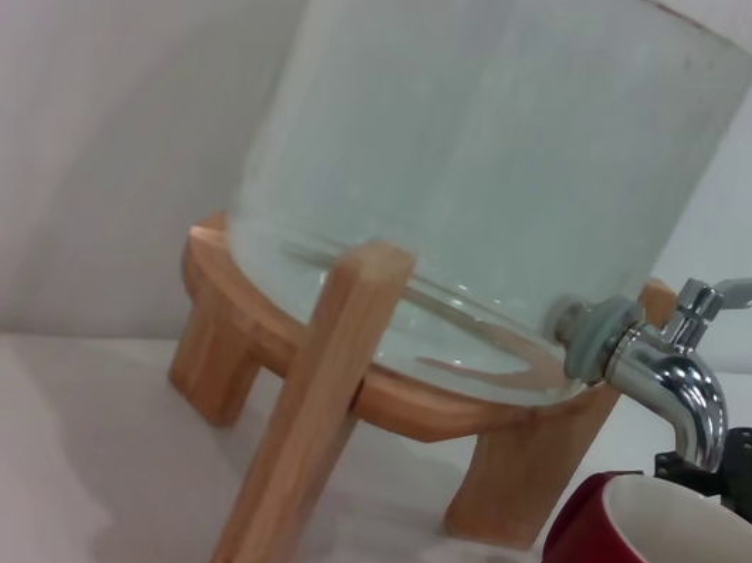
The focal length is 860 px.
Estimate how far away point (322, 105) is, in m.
0.270
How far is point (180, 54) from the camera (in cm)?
36.6
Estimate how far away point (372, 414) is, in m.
0.245
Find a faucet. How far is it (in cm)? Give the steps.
Pixel: (667, 372)
Edge pixels: (554, 334), (711, 370)
Span in the image = √((711 − 554)² + (370 − 334)²) = 161 px
Physical span ≈ 5.0 cm
Depth = focal length × physical span ÷ span in the image = 860 × 5.0 ÷ 161 = 26.7 cm
